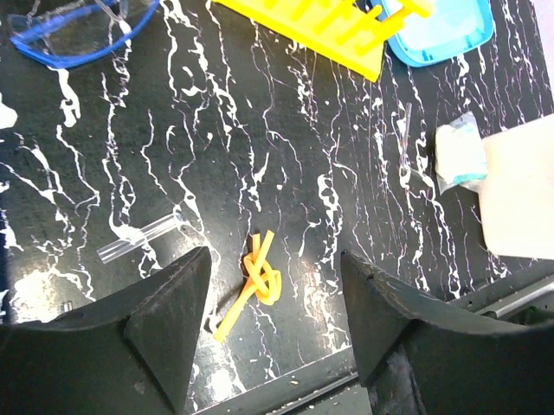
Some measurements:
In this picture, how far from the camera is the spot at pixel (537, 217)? around 0.438 meters
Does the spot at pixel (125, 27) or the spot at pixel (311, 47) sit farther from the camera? the spot at pixel (311, 47)
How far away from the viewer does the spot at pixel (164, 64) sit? around 0.326 meters
